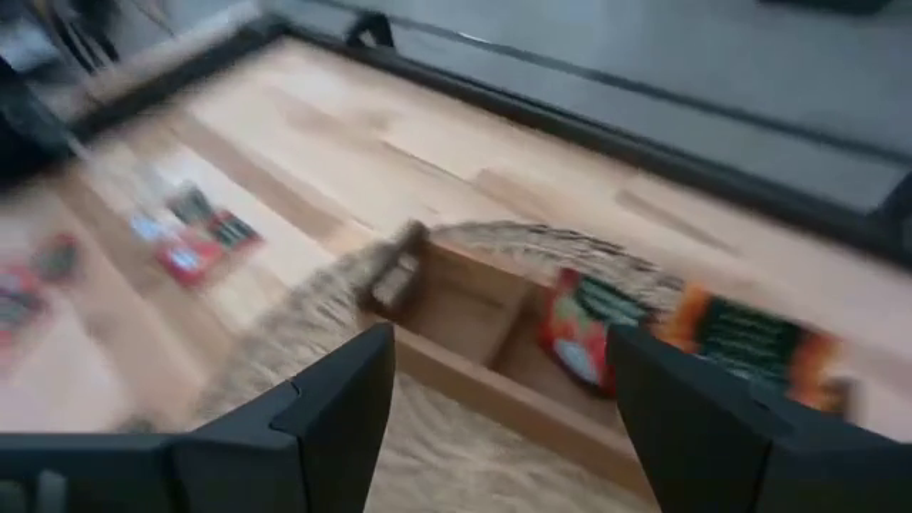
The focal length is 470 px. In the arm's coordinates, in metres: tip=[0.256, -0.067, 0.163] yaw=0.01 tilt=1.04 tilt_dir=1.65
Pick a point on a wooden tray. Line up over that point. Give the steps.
Wooden tray: at (463, 307)
Going straight down, the gripper lands at: (516, 501)
Offset right in the image ≈ -0.028 m
Offset up in the image ≈ 0.127 m
Image right, in the arm's axes = (cos(yaw), sin(yaw)) = (cos(0.01), sin(0.01)) = (1.000, 0.010)
Image up, in the arm's axes = (-sin(yaw), cos(yaw)) = (-0.010, 1.000)
Move = offset right × image right + offset up × image up = -0.028 × (1.000, 0.010) + 0.127 × (-0.010, 1.000) = (-0.029, 0.127) m
Goal = tip + move = (0.256, -0.067) + (-0.029, 0.127) = (0.227, 0.060) m
Length of the move = √((-0.029)² + 0.127²) = 0.130 m
Lined up already (within 0.02 m)? 0.130 ≥ 0.02, so no
